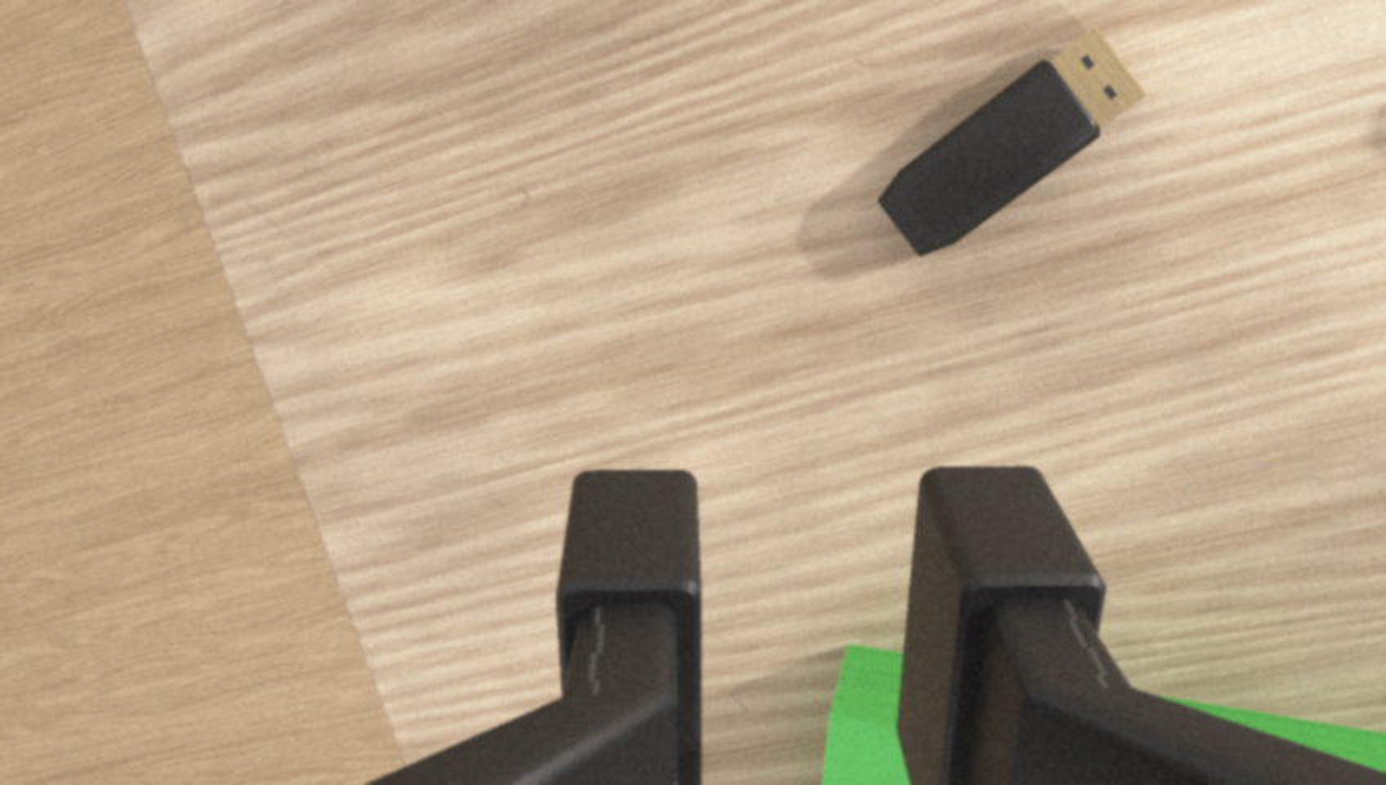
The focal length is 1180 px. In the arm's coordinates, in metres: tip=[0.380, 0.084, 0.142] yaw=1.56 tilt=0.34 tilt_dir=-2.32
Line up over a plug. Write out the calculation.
Plug: pixel (1009, 144)
Going straight down, the gripper lands at: (902, 337)
Gap right in the picture ≈ 0.017 m
Gap up in the picture ≈ 0.034 m
Picture right, in the arm's axes = (cos(yaw), sin(yaw)) = (cos(1.56), sin(1.56)) = (0.011, 1.000)
Picture up, in the arm's axes = (-sin(yaw), cos(yaw)) = (-1.000, 0.011)
Move = gap right × picture right + gap up × picture up = 0.017 × (0.011, 1.000) + 0.034 × (-1.000, 0.011) = (-0.034, 0.017) m
Target = tip + move = (0.380, 0.084) + (-0.034, 0.017) = (0.346, 0.101) m
Length of the move = √((-0.034)² + 0.017²) = 0.038 m
Already lined up (within 0.02 m)? 0.038 ≥ 0.02, so no
